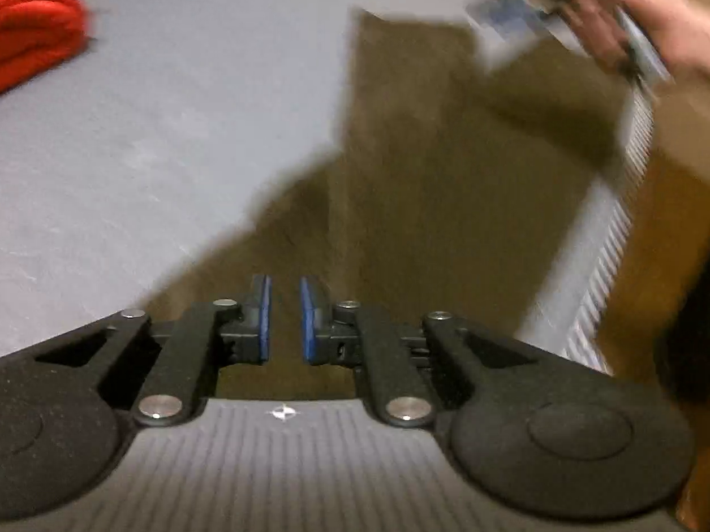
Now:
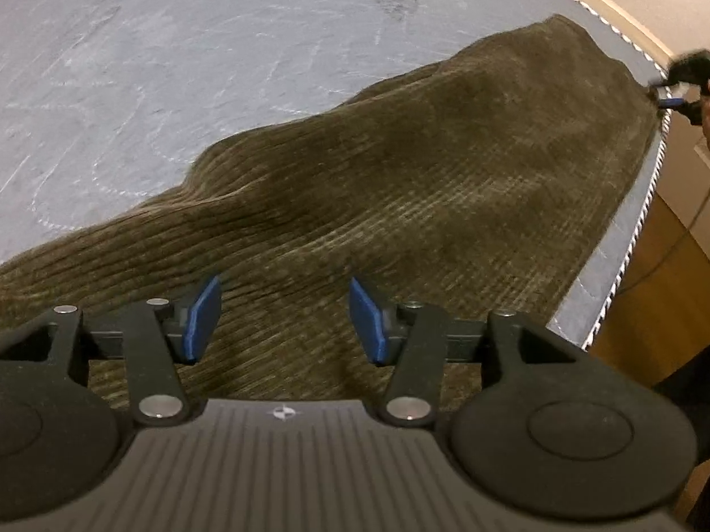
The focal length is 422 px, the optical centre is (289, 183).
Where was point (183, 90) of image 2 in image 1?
[231, 167]
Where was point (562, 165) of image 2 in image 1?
[551, 151]
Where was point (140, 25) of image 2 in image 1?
[180, 123]
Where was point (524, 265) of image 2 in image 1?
[531, 234]
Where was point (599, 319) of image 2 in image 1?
[612, 263]
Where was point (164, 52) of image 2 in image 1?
[207, 140]
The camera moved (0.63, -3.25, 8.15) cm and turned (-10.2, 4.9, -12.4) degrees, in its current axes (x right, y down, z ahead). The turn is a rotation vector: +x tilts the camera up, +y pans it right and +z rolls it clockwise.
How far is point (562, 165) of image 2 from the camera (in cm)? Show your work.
In image 1: (551, 151)
Lens distortion: too large to triangulate
Depth ≈ 34.1 cm
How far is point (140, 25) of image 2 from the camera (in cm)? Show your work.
In image 1: (180, 123)
Lens distortion: too large to triangulate
Depth ≈ 41.6 cm
